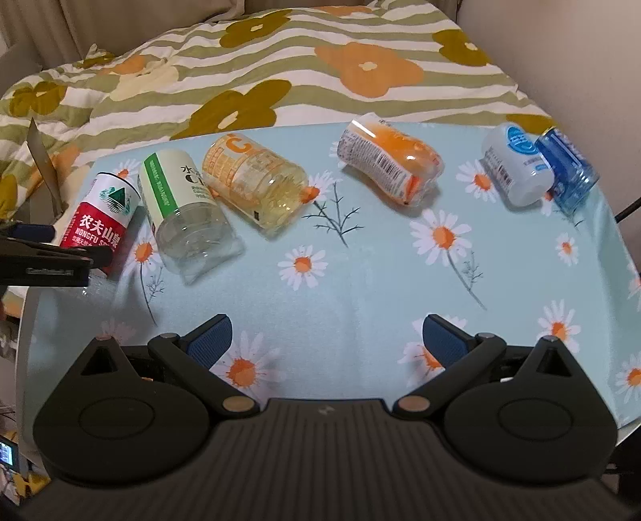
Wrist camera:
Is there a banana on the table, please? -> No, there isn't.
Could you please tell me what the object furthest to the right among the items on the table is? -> It is a blue can.
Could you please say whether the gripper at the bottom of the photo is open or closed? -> It is open.
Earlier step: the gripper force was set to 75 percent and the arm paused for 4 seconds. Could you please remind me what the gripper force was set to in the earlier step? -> 75 percent.
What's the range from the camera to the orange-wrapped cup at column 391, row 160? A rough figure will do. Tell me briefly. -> The depth is 9 inches.
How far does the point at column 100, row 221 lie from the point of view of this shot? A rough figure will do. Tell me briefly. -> It's roughly 8 inches from the lens.
